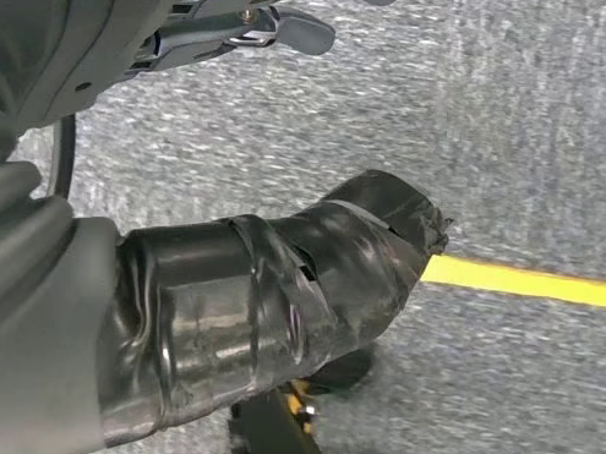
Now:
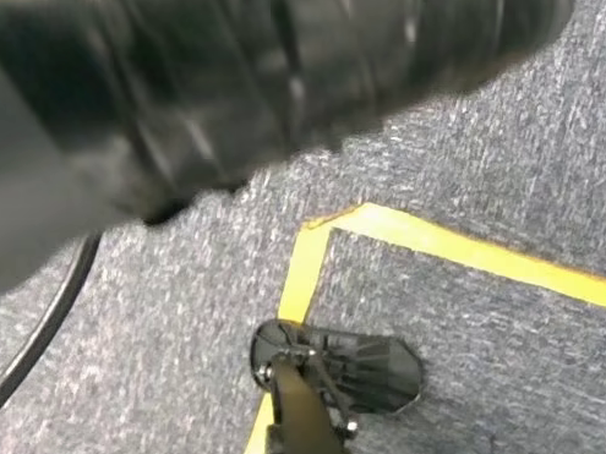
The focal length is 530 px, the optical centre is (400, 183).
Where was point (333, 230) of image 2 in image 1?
hidden
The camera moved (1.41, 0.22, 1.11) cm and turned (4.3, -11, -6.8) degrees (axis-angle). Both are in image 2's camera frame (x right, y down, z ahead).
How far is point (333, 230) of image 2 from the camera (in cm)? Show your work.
Same point in image 1: hidden, so can't triangulate
Estimated depth ≈ 52.9 cm
